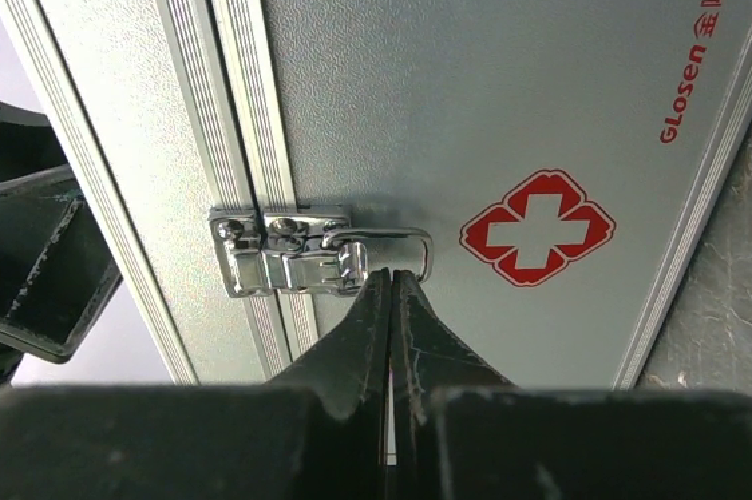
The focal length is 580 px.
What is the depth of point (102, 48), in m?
0.11
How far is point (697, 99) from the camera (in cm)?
12.8
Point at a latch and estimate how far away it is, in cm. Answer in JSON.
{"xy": [288, 252], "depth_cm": 14.4}
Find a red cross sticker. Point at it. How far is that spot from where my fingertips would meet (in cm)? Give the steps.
Where the fingertips would meet: pixel (391, 279), depth ≈ 15.0 cm
Red cross sticker: pixel (535, 231), depth ≈ 15.1 cm
Forward = object depth - fingertip depth = 15.1 - 15.0 = 0.1 cm
Right of the fingertips ≈ 3.8 cm
Down from the fingertips ≈ -1.2 cm
Distance = √(forward² + right² + down²) = √(0.1² + 3.8² + (-1.2)²) = 4.0 cm
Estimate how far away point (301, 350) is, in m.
0.18
